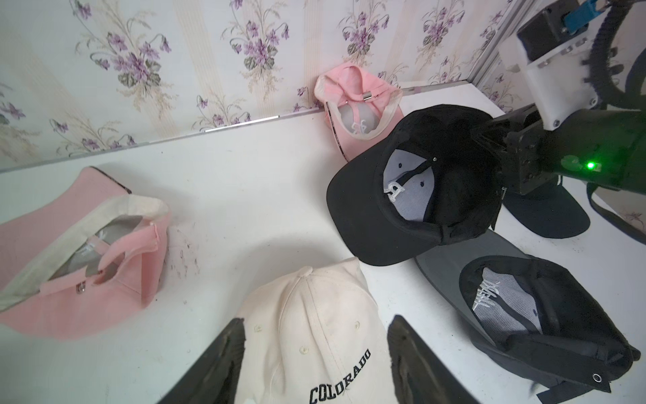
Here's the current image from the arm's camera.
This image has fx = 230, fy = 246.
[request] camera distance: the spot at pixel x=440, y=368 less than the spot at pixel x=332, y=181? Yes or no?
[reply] Yes
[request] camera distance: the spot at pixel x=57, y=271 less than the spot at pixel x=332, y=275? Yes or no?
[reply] No
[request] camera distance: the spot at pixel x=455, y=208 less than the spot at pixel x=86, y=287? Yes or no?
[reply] No
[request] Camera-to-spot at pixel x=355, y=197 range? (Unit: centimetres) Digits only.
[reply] 33.1
